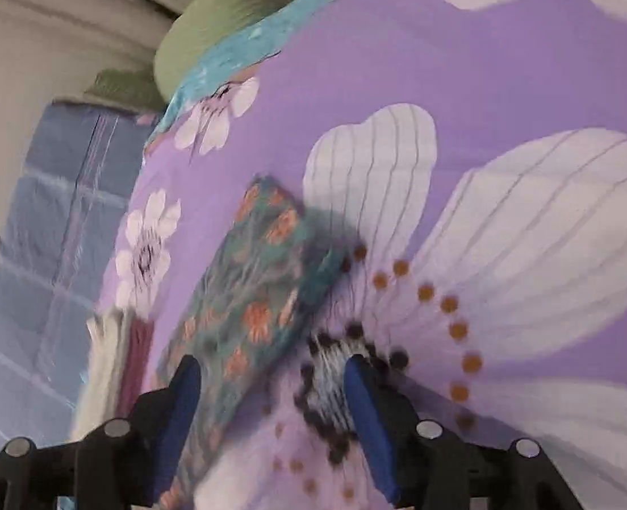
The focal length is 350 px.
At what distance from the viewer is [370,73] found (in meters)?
0.167

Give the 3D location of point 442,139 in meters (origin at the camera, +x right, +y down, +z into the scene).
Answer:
(0.049, -0.043, 0.118)

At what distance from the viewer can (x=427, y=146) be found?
4.83 inches

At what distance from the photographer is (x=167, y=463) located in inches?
2.71

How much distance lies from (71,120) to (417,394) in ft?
3.913

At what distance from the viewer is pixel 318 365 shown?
12.5cm

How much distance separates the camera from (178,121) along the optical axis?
56.4 centimetres

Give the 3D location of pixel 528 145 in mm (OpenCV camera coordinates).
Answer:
(71, -36, 94)

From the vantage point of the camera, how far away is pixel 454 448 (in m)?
0.064

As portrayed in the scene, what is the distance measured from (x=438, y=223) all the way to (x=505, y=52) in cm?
8.1

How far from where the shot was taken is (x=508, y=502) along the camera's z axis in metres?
0.050

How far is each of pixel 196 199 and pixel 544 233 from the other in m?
0.364

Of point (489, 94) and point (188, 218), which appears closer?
point (489, 94)

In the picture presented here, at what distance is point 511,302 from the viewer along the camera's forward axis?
0.087 meters

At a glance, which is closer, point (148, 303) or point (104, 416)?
point (104, 416)

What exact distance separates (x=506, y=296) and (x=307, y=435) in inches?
3.26

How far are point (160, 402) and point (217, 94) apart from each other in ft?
1.646

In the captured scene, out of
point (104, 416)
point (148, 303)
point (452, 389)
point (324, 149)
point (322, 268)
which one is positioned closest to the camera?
point (452, 389)

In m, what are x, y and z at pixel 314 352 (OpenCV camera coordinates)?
(0.001, 0.036, 0.128)

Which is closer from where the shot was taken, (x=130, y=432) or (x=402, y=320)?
(x=130, y=432)

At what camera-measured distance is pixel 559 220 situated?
0.083 metres

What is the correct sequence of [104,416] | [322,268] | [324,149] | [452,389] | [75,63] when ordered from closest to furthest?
1. [452,389]
2. [322,268]
3. [324,149]
4. [104,416]
5. [75,63]
